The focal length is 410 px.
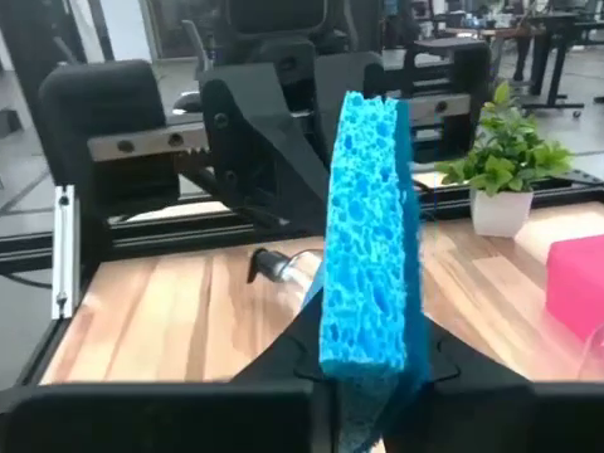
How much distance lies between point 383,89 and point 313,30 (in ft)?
0.143

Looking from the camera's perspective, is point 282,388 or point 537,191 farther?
point 537,191

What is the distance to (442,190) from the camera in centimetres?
62.1

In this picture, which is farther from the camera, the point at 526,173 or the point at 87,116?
the point at 526,173

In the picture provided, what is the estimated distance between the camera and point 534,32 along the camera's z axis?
13.325 ft

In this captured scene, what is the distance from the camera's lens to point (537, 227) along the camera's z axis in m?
0.550

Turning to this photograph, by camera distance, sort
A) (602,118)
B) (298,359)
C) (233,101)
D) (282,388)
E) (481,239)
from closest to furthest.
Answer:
1. (282,388)
2. (298,359)
3. (233,101)
4. (481,239)
5. (602,118)

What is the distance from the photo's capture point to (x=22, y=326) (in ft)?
5.700

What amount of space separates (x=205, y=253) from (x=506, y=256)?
1.258ft

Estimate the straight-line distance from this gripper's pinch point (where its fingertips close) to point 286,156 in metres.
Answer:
0.068

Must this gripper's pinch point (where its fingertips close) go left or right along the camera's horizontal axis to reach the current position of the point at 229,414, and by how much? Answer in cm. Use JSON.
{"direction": "left", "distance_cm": 2.0}

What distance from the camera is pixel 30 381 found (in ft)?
1.213

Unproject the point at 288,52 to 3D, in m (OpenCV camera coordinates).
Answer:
(-0.006, -0.078, 0.184)

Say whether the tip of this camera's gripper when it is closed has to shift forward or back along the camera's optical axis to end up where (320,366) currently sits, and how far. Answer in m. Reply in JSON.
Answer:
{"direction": "back", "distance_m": 0.048}

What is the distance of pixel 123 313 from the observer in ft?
1.477

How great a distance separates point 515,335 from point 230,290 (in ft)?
0.984

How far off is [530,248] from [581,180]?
0.216 meters

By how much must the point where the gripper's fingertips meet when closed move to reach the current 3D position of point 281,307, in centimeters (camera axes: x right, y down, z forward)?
(-3.5, 6.8, 33.1)

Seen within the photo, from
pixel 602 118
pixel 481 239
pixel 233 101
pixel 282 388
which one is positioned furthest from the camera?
pixel 602 118

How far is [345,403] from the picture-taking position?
0.204 ft

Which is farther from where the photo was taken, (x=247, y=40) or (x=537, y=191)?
(x=537, y=191)

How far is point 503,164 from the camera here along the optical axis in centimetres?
45.2

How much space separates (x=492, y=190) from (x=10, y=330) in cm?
196.8

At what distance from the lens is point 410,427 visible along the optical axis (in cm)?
6.7

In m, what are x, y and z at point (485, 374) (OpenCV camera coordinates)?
(0.027, 0.022, 0.060)

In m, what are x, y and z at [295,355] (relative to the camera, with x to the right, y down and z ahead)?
(-0.001, 0.021, 0.066)
